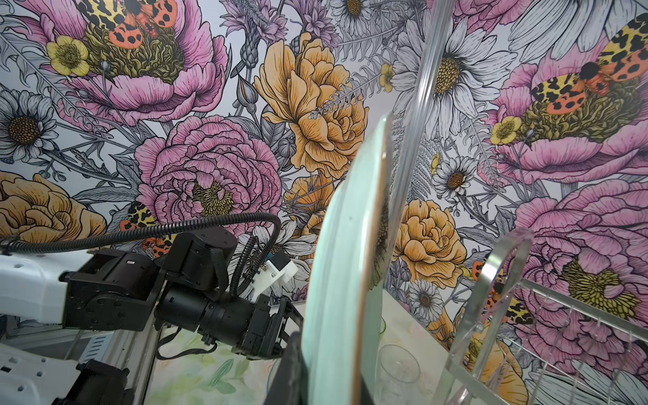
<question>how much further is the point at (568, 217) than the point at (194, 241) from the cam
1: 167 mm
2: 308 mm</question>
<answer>1: 167 mm</answer>
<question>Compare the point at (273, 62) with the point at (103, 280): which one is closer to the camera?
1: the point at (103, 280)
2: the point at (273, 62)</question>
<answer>1: the point at (103, 280)</answer>
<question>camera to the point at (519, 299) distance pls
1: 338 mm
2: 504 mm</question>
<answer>2: 504 mm</answer>
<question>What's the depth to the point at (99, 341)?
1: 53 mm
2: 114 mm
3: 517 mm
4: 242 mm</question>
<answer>3: 517 mm</answer>
